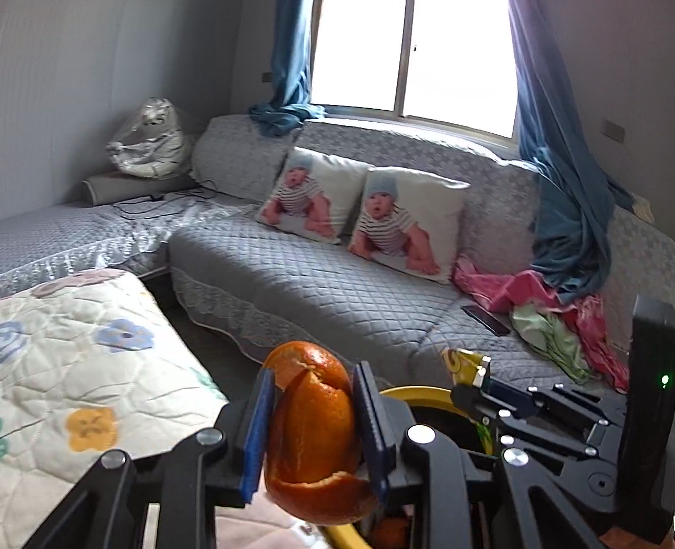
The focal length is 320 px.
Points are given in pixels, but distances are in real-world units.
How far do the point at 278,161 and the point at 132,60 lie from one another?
127.8 centimetres

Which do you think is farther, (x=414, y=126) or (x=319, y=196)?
(x=414, y=126)

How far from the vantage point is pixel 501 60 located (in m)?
1.275

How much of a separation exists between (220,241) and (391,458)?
1.065 m

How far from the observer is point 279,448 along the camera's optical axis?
9.0 cm

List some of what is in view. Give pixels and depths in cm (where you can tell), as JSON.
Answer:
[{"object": "window", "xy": [412, 44]}, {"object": "grey sofa", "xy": [312, 280], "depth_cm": 86.5}, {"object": "orange peel", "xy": [315, 431], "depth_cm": 9.1}]

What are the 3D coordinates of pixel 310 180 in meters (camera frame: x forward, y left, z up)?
(1.253, 0.103, 0.377)

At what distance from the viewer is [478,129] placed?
4.934 feet

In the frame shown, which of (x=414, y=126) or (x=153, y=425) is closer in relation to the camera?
(x=153, y=425)

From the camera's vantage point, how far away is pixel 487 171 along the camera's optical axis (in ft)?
3.674

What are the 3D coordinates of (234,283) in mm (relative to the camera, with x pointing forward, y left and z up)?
(927, 307, -26)

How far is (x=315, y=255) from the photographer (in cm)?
107.7

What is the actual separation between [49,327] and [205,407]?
28.1 cm

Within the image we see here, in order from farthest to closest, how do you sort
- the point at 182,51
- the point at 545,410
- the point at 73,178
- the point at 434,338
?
the point at 182,51 > the point at 73,178 > the point at 434,338 > the point at 545,410

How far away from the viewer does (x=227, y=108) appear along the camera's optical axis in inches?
85.83

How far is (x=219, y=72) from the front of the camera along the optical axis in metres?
1.975

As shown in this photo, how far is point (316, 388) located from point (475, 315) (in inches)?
33.20

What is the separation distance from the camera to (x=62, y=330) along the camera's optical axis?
32.1 cm
